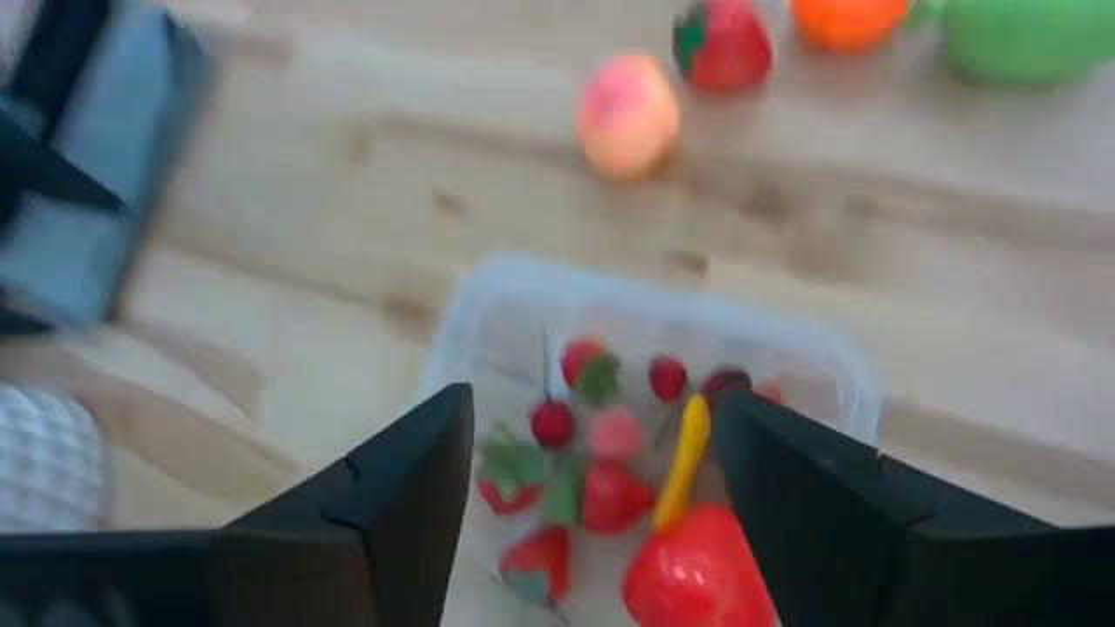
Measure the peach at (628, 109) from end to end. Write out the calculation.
Physical span ≈ 6.0 cm
Opposite edges: (628, 54), (628, 180)
Span in pixels = 180 - 54 = 126 px
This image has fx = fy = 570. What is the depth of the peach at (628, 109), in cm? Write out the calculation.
Distance from the camera = focal length · physical span / span in pixels = 570 · 6.0 / 126 = 27.1 cm
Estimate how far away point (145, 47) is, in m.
0.42
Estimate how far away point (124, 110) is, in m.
0.43
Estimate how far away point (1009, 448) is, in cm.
23.1
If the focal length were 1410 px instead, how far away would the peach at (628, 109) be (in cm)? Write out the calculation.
Distance from the camera = focal length · physical span / span in pixels = 1410 · 6.0 / 126 = 67.1 cm
